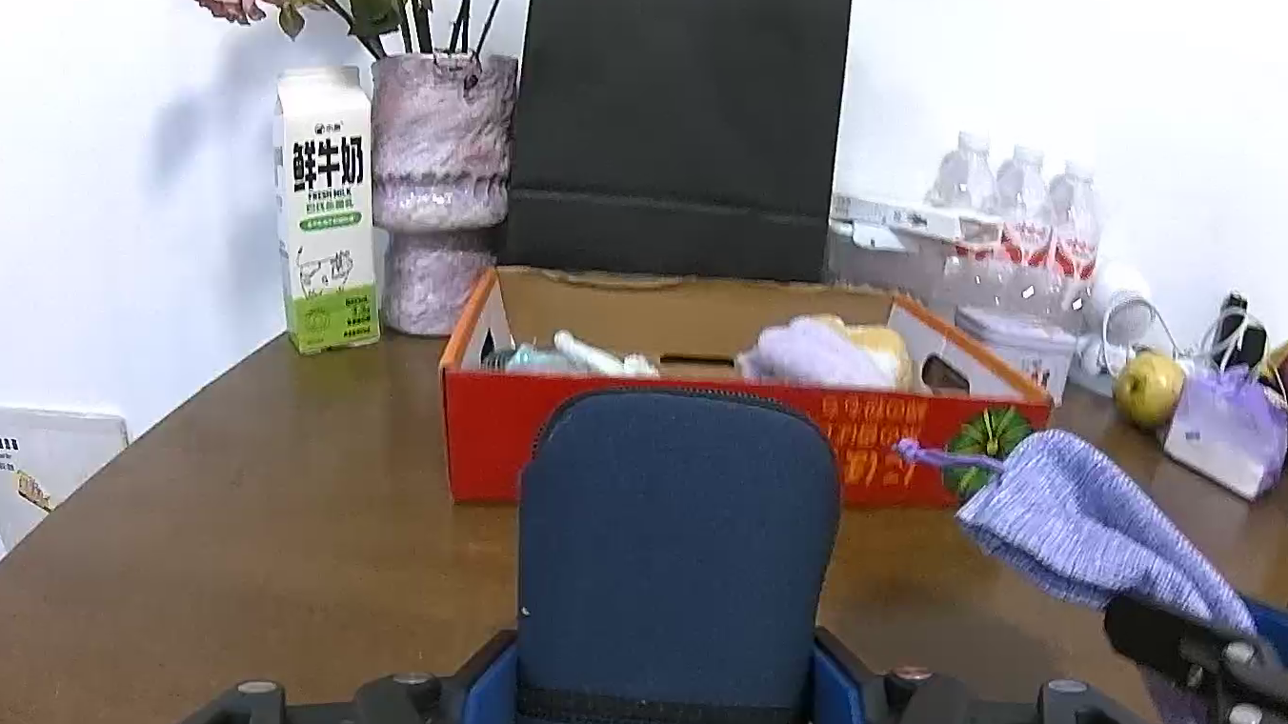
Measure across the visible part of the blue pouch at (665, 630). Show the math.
True size ~ 5.8 cm
Edges: (517, 619), (813, 641)
Apparent size = sqrt((813 - 517)**2 + (641 - 619)**2) = 297 px
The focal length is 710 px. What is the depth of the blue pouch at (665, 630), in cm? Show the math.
Depth = focal length * true size / apparent size = 710 * 5.8 / 297 = 13.9 cm
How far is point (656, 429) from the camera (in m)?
0.142
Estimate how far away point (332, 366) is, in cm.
50.5
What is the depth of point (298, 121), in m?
0.441
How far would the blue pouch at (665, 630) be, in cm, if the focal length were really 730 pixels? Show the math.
Depth = focal length * true size / apparent size = 730 * 5.8 / 297 = 14.3 cm
